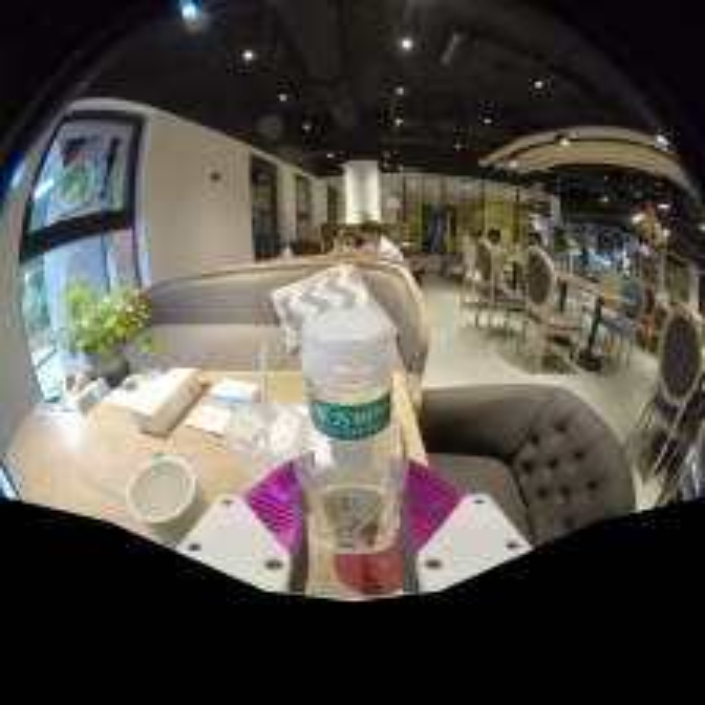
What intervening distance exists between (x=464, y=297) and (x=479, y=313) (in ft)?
2.799

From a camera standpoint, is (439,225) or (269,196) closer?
(269,196)

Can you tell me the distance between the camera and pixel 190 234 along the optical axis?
201.6cm

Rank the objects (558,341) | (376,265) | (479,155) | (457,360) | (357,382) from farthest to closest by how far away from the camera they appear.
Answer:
(479,155), (558,341), (457,360), (376,265), (357,382)

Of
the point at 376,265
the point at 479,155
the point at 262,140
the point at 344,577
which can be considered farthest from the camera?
the point at 479,155

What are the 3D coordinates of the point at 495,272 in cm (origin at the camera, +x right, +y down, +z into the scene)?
(134.9, -75.1, 227.9)

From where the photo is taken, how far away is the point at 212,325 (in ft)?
4.722

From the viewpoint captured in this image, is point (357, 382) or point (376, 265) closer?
point (357, 382)

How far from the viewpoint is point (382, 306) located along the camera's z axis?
1261mm

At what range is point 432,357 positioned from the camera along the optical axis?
2.233 meters

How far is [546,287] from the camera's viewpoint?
5.220 feet

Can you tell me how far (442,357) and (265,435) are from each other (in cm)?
213.5

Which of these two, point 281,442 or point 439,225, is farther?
point 439,225

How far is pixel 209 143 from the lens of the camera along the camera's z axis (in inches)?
74.93

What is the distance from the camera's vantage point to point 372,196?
4462 mm

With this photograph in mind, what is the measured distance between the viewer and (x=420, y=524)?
84 millimetres

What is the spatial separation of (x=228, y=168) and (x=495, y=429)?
343.9 cm

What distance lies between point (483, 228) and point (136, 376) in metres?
6.664

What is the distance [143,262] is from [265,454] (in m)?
2.104

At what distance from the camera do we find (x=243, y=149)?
102.96 inches

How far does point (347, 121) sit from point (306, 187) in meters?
2.091

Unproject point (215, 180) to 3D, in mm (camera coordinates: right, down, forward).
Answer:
(-1462, -1816, 2226)

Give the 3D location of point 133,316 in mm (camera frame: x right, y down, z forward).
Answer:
(-594, -96, 561)
